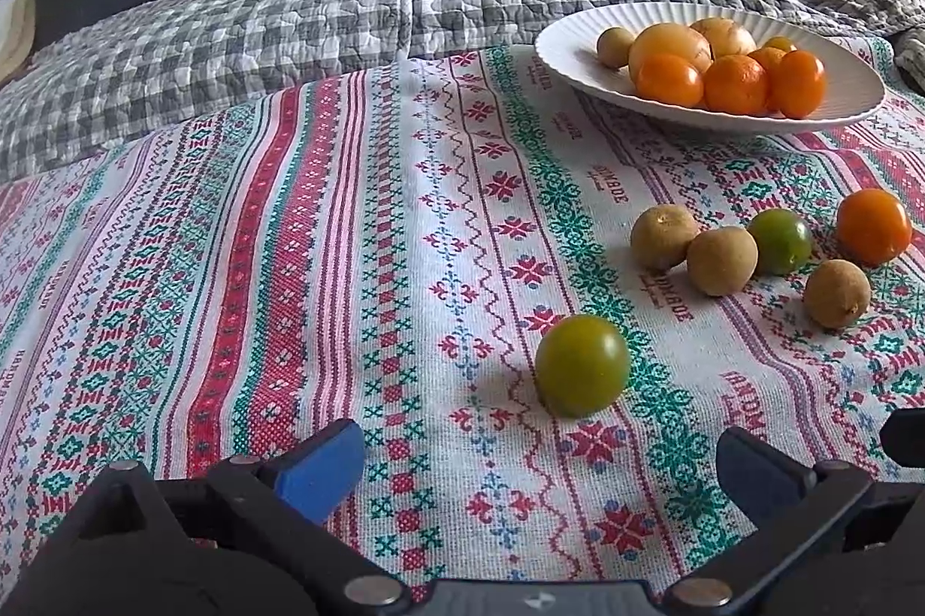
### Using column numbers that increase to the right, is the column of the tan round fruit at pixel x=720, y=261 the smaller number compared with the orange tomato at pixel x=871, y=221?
yes

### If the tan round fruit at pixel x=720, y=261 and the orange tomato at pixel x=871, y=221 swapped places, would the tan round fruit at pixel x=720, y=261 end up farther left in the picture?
no

